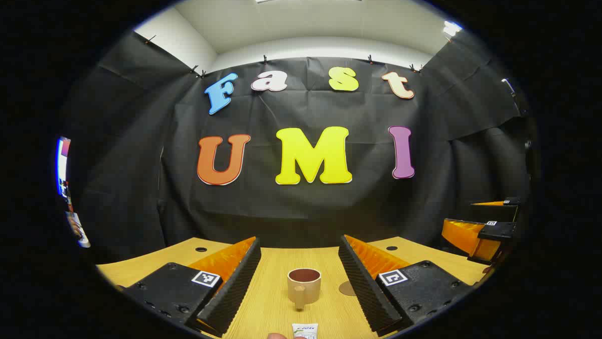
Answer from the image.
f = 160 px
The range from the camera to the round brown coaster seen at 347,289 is 29.4 centimeters.
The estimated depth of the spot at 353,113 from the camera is 77.4 centimeters.
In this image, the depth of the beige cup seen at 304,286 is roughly 23.6 centimeters.
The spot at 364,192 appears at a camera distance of 72.8 centimeters.
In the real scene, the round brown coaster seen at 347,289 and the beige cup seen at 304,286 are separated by 16.1 centimeters, point to point.
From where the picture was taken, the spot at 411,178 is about 68.0 centimeters away.
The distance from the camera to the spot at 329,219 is 71.4 centimeters.
